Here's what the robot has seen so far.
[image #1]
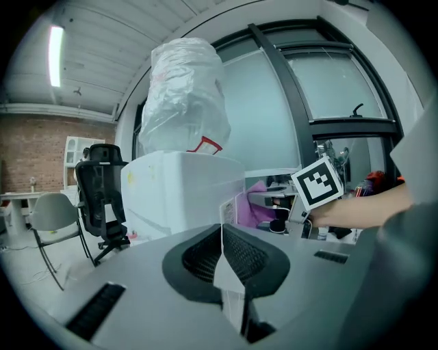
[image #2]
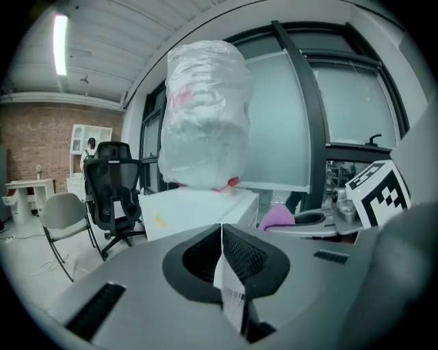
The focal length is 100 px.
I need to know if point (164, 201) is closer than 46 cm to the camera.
Yes

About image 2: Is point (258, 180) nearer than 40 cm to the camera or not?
No

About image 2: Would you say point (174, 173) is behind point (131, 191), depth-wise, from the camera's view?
No

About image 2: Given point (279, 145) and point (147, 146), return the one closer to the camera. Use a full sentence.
Weighing point (279, 145) against point (147, 146) for camera distance, the nearer is point (279, 145).

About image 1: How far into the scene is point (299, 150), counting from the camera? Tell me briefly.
Measured from the camera, point (299, 150) is 52.0 cm away.

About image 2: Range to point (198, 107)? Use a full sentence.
As far as I can tell, point (198, 107) is 19.0 cm from the camera.

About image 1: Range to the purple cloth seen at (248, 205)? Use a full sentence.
Relative to the camera, the purple cloth seen at (248, 205) sits at a depth of 24.9 cm.

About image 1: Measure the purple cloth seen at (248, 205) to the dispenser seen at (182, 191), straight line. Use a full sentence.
A straight line from the purple cloth seen at (248, 205) to the dispenser seen at (182, 191) would be 18.8 cm long.

